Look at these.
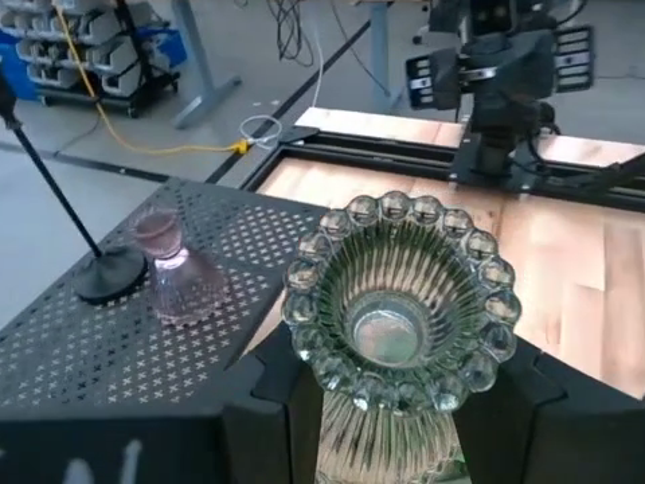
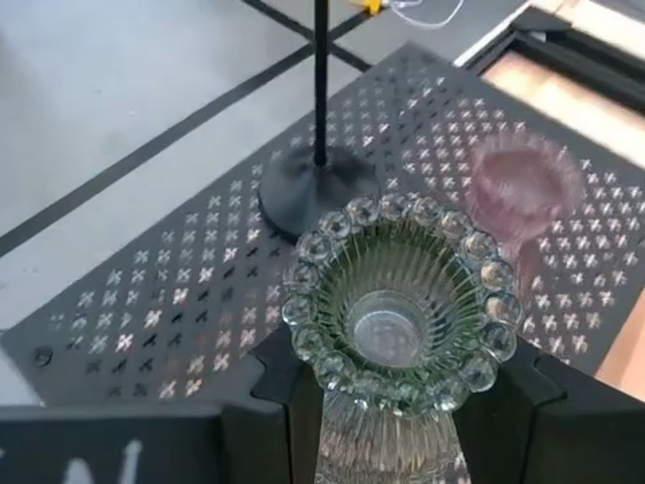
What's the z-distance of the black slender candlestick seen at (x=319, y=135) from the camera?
Its depth is about 0.207 m.
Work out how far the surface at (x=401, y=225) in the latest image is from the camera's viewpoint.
Approximately 0.080 m.
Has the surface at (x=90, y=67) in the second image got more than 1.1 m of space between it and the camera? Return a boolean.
True
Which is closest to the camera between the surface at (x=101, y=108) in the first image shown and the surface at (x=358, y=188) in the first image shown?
The surface at (x=358, y=188) in the first image shown, by the look of it.
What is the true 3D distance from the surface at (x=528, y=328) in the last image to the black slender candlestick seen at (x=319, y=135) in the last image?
roughly 0.138 m
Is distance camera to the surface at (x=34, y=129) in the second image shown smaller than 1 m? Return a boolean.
False
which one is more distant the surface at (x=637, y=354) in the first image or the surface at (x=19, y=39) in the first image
The surface at (x=19, y=39) in the first image sits farther back.
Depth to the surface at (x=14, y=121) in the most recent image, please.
About 1.593 m from the camera.
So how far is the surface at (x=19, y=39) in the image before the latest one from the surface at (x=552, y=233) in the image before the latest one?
Just about 3.746 m.
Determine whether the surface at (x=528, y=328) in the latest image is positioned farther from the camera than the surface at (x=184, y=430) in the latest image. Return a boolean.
True
